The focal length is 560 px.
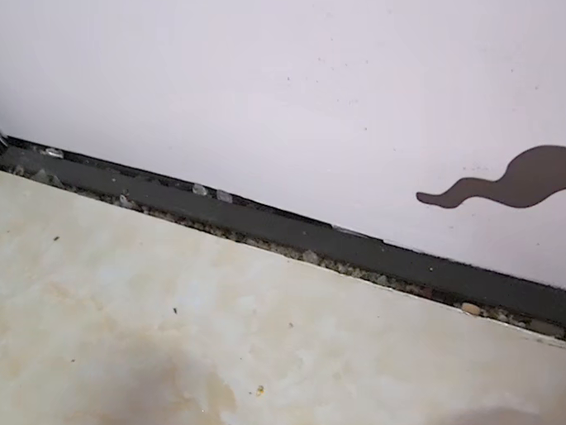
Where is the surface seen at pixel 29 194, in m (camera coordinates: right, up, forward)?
(-0.212, 0.011, 0.506)

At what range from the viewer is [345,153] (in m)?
0.333

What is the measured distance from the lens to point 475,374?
0.272 m

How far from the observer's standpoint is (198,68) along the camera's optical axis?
13.91 inches

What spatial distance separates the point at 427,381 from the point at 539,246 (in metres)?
0.094

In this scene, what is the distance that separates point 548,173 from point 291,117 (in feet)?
0.490

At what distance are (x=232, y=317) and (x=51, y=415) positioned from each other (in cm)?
12.6

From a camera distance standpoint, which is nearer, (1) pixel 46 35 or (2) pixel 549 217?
(2) pixel 549 217

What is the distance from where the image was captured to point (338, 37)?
28.0cm

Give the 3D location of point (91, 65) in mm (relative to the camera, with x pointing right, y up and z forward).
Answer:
(-128, 91, 413)

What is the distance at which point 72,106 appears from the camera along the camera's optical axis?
46.9cm

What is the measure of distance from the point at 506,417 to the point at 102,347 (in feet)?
0.843

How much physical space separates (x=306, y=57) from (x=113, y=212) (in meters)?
0.222

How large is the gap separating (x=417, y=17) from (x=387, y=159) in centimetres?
8.5

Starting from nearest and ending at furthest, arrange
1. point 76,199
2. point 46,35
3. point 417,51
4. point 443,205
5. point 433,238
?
point 417,51 < point 443,205 < point 433,238 < point 46,35 < point 76,199

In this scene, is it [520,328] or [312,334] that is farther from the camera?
[312,334]

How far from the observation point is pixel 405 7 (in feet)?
0.815

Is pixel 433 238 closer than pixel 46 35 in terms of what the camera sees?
Yes

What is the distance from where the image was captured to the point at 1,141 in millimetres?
588

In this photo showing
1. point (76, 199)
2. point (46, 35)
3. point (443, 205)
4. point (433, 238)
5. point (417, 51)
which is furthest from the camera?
point (76, 199)

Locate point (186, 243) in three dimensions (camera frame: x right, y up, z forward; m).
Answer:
(-0.066, -0.022, 0.405)

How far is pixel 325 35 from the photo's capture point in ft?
0.929

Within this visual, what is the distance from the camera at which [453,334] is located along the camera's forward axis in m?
0.289
